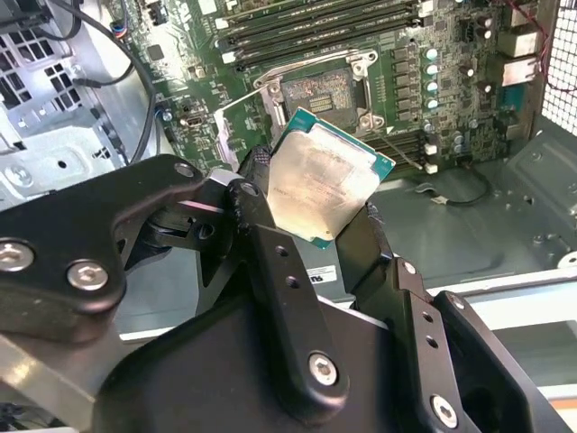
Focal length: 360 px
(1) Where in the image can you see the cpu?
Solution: (325,180)
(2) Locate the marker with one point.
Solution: There isn't a marker in this view.
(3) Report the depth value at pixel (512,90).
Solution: 11.4 in
